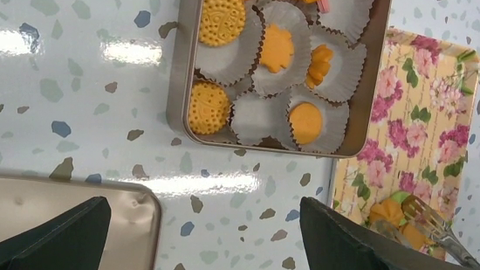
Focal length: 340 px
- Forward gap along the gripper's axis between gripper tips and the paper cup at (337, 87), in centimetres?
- Roughly 19.6 cm.
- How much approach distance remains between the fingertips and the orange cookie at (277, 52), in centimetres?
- 20.0 cm.
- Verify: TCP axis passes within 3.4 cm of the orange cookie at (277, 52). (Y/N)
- N
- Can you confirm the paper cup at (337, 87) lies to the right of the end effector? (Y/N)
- Y
